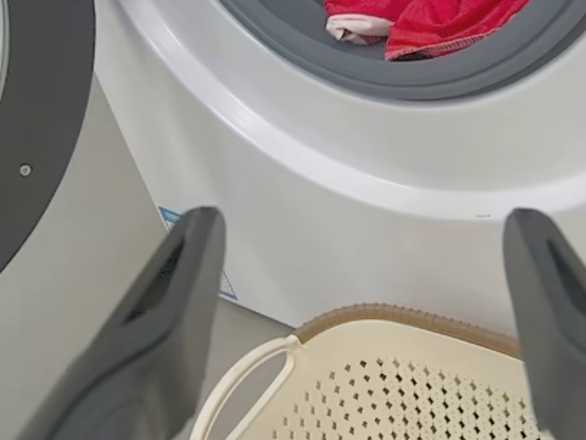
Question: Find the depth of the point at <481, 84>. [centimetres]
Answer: About 37.3 cm from the camera.

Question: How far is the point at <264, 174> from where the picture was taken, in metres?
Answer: 0.529 m.

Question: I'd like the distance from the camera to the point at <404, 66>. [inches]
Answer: 15.9 in, roughly.

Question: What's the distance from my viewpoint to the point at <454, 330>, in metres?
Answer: I'd estimate 0.472 m.

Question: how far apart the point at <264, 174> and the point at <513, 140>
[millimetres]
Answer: ~203 mm

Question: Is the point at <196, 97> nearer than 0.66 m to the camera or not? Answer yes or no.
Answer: yes

